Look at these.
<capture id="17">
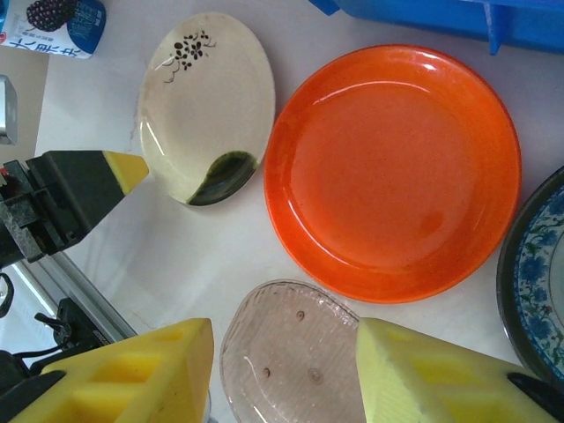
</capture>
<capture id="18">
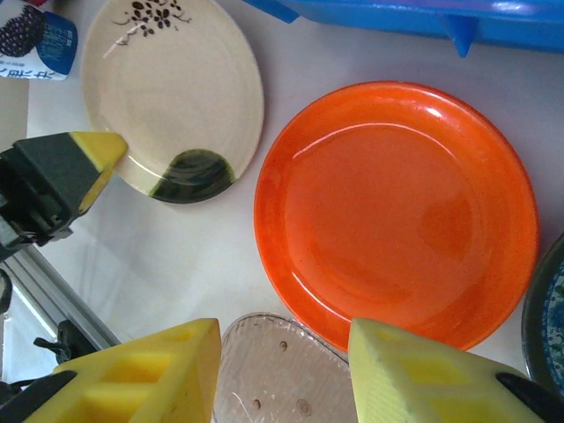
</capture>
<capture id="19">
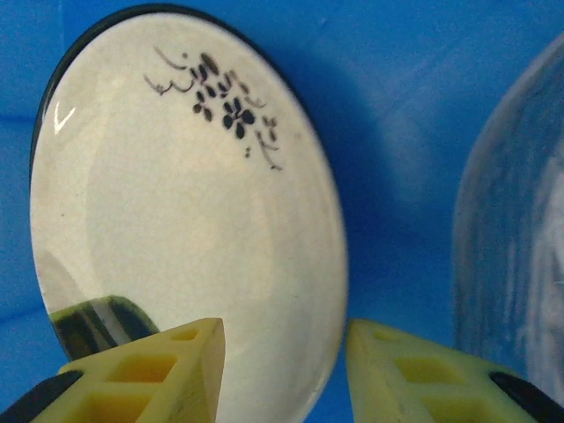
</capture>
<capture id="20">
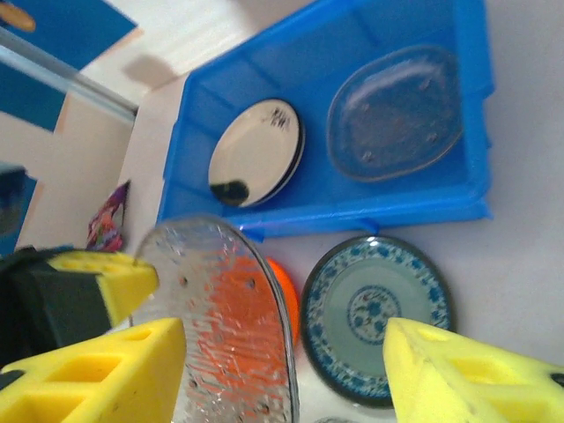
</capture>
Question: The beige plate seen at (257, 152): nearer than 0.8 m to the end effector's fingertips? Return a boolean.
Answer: true

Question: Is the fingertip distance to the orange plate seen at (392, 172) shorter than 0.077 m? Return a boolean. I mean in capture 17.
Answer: false

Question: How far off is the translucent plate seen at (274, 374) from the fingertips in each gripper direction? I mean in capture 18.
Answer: left: 0.007 m; down: 0.146 m; forward: 0.101 m

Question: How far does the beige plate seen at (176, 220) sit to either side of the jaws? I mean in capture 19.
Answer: left: 0.041 m

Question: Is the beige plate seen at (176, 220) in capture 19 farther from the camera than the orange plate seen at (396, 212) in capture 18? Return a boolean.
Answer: false

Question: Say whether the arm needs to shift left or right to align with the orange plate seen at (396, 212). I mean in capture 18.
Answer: right

